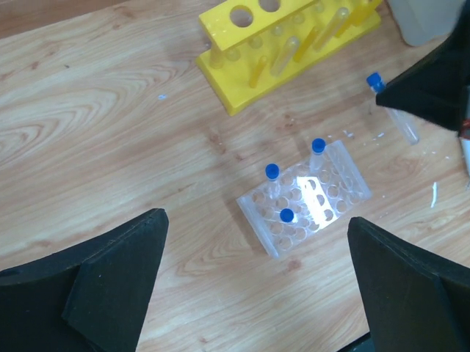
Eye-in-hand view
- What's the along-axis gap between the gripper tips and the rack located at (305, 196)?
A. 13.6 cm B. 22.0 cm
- A
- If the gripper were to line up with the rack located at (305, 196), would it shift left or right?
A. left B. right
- B
